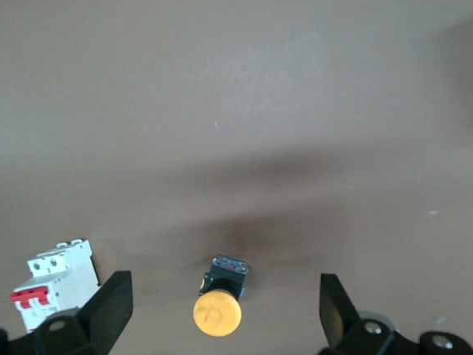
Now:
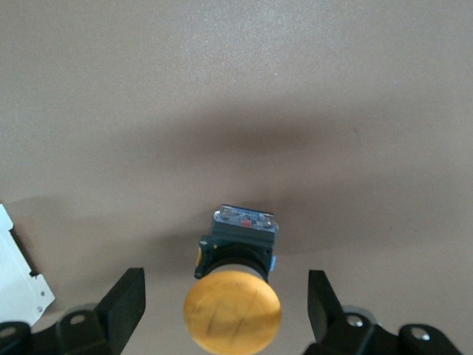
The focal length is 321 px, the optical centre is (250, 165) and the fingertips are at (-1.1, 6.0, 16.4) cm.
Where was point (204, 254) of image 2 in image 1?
[205, 282]
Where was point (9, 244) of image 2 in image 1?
[89, 266]
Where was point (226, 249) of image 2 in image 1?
[217, 281]
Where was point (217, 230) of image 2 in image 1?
[213, 270]
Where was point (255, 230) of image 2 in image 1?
[234, 272]
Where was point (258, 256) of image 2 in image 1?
[233, 287]
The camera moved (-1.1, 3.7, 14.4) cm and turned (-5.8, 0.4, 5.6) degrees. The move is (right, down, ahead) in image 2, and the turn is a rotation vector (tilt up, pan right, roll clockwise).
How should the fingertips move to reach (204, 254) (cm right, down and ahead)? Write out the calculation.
Same point in image 1: (205, 282)
Lens distortion: small
Without the rotation = (205, 282) rotated by (5.8, -0.4, -5.6) degrees = (214, 250)
Disparity in x = 214 - 204 = 10 px
Pixels from centre = 214 - 250 = -36 px
Depth = (focal length * move right - pixels from centre * move ahead) / disparity = (321 * (-1.1) - (-36) * 14.4) / 10 = (-353.1 - (-518.4)) / 10 = 165.3 / 10 = 16.5 cm
Right of the camera = (x - centre x) * depth / focal length = (204 - 250) * 16.5 / 321 = -2.4 cm
Down from the camera = (y - centre y) * depth / focal length = (254 - 165) * 16.5 / 321 = 4.6 cm
Offset = (right, down, depth) - fingertips = (-2.4, 4.6, 16.5) - (-1.1, 6.0, 16.4) = (-1.3, -1.4, 0.1) cm
Would the fingertips close on that exact spot? maybe
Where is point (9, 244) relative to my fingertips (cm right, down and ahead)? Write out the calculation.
Same point in image 1: (89, 266)
Lens distortion: small
Without the rotation = (89, 266) rotated by (5.8, -0.4, -5.6) degrees = (100, 246)
Disparity in x = 100 - 9 = 91 px
Pixels from centre = 100 - 250 = -150 px
Depth = (focal length * move right - pixels from centre * move ahead) / disparity = (321 * (-1.1) - (-150) * 14.4) / 91 = (-353.1 - (-2160)) / 91 = 1806.9 / 91 = 19.9 cm
Right of the camera ~ -15.1 cm
Down from the camera ~ 5.0 cm
Offset = (right, down, depth) - fingertips = (-15.1, 5.0, 19.9) - (-1.1, 6.0, 16.4) = (-14.0, -1.0, 3.5) cm
Would the fingertips close on that exact spot? no
